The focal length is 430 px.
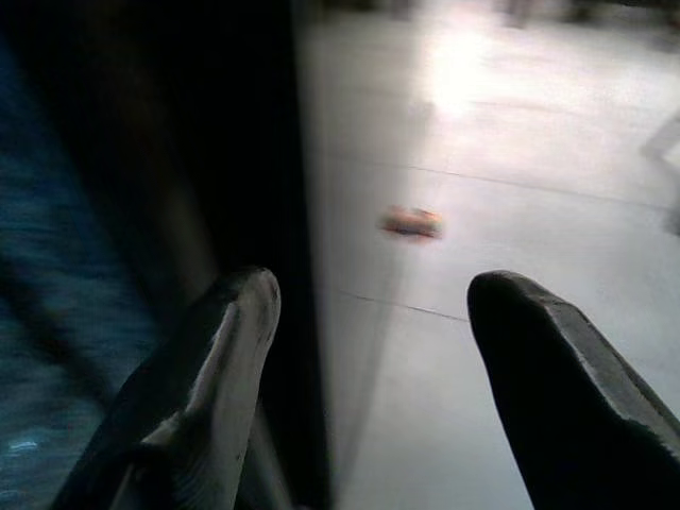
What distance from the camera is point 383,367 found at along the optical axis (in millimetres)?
880

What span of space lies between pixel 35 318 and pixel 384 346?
782 mm

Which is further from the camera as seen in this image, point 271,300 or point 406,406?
point 406,406

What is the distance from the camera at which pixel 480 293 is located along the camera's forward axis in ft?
0.33

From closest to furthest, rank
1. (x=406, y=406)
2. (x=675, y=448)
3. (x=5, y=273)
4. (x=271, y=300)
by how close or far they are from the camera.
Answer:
(x=675, y=448), (x=271, y=300), (x=5, y=273), (x=406, y=406)

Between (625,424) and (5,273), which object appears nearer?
(625,424)

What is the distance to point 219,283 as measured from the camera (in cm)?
8.8

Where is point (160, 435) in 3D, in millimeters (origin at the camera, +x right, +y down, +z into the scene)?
(-23, 24, 55)

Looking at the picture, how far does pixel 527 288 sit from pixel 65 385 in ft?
0.72

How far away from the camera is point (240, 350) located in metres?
0.07

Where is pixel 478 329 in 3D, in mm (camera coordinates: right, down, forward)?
(33, 19, 100)

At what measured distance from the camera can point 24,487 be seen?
22.2cm

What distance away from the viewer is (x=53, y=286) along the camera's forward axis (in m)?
0.18

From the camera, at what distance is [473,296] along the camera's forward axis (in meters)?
0.10

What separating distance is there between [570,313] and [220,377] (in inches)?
2.34

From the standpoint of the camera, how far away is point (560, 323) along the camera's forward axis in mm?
71

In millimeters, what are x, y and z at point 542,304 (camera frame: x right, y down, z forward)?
(36, 10, 76)

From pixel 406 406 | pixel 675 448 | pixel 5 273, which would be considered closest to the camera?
pixel 675 448

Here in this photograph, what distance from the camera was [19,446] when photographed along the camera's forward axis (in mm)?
209

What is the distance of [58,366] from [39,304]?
0.04 meters

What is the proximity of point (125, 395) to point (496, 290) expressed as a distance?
72mm

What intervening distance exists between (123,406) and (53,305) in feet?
0.50
